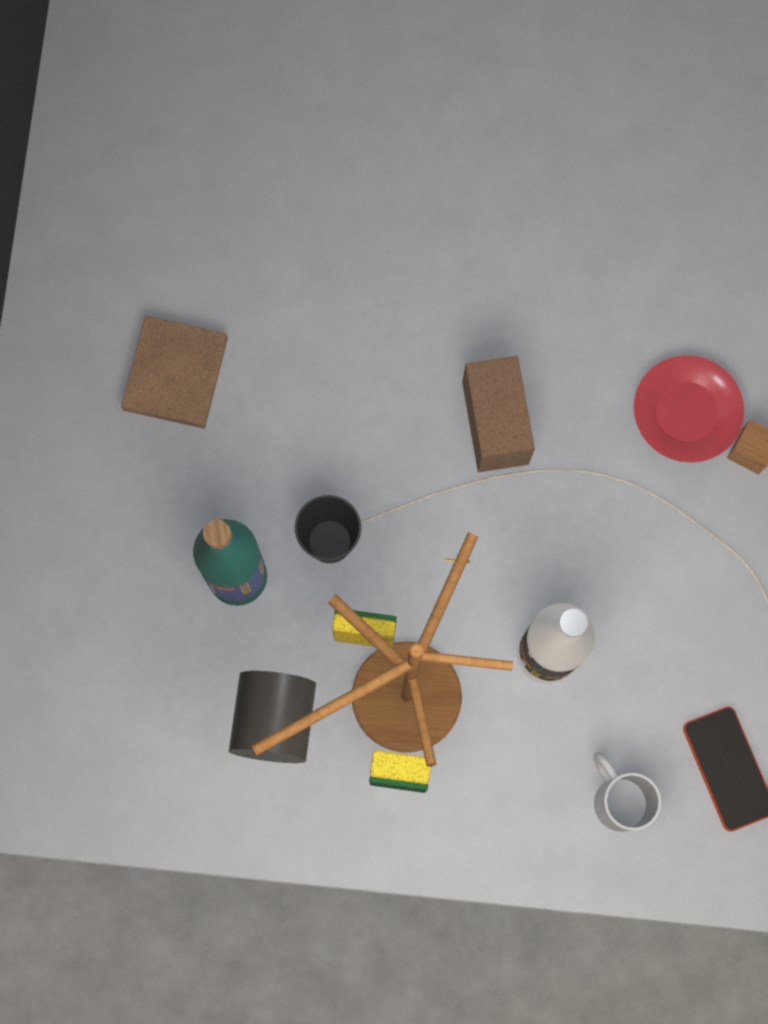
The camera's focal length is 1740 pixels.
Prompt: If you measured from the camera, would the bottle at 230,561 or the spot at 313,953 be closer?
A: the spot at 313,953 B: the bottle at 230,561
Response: B

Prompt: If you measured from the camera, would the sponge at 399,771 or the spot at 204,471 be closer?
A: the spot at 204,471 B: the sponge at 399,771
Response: B

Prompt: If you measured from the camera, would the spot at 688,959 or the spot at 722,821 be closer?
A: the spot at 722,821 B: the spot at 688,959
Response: A

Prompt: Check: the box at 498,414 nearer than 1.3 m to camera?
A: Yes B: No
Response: B

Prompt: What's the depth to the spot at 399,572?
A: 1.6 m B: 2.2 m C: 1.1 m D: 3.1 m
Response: B

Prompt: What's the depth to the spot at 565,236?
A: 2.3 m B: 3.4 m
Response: A

